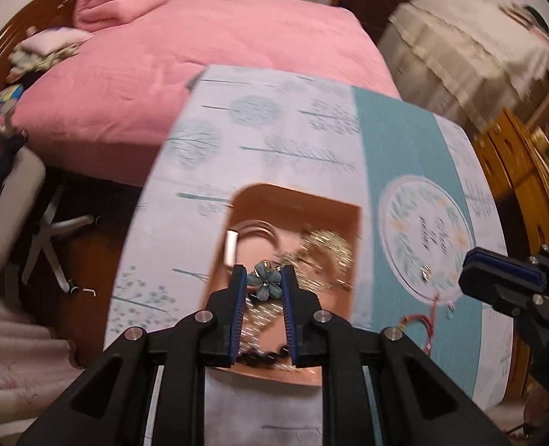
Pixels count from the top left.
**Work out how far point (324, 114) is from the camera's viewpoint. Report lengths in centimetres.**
It's 36.1 centimetres away.

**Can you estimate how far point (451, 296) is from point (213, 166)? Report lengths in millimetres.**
Around 381 millimetres.

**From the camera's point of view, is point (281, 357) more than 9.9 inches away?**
no

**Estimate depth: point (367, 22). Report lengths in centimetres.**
207.5 centimetres or so.

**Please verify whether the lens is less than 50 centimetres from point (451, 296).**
yes

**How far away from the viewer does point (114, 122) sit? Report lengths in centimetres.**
About 50.0 centimetres from the camera.

